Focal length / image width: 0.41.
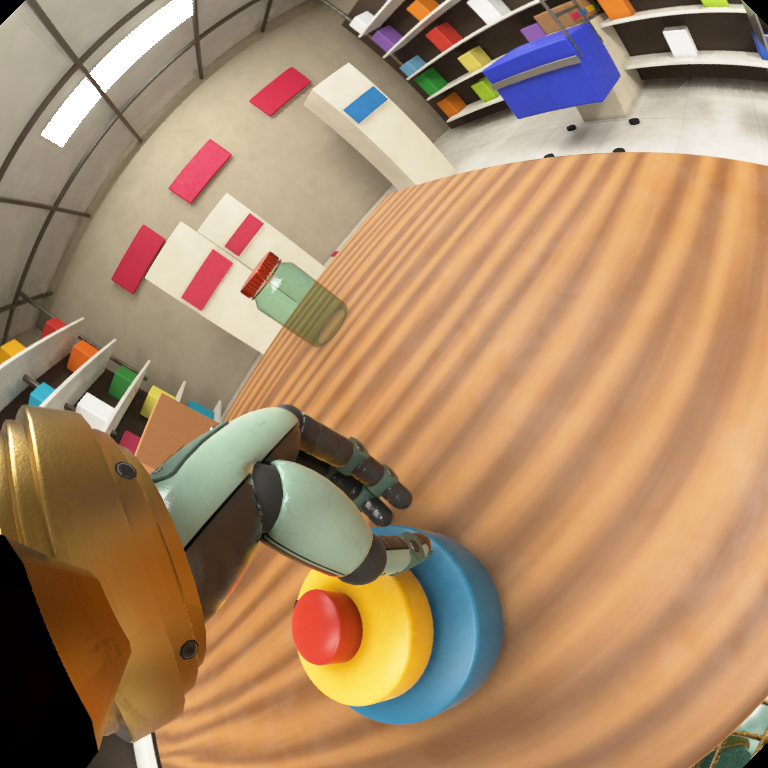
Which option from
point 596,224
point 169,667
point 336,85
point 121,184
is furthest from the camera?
point 121,184

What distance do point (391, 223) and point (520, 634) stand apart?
0.626m

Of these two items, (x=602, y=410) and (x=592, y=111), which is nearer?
(x=602, y=410)

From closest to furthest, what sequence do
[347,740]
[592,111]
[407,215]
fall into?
[347,740]
[407,215]
[592,111]

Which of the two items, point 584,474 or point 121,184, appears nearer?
point 584,474

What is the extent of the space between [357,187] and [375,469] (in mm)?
4830

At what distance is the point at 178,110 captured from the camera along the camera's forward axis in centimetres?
242.3

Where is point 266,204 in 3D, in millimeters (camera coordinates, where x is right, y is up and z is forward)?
(-1576, 2408, 3577)

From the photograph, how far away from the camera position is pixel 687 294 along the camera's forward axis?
13.1cm

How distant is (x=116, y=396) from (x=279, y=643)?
139.35 inches

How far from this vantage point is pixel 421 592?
13.1 cm

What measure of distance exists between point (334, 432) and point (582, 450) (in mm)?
136

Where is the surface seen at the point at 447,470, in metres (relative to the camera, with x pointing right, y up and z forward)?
(0.045, -0.061, 0.215)

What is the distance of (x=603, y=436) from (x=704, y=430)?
0.062 m

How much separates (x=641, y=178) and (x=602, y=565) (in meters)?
0.327

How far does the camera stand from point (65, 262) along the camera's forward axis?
2.496 m

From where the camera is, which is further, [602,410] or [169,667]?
[602,410]

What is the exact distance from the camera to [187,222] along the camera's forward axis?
10.507 ft

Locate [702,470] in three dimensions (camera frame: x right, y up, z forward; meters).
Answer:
(0.157, -0.043, 0.095)

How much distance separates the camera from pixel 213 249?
1.962 meters

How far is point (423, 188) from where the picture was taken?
0.547 metres

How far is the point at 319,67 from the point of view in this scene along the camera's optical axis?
9.500ft

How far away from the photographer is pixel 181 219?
314.7cm
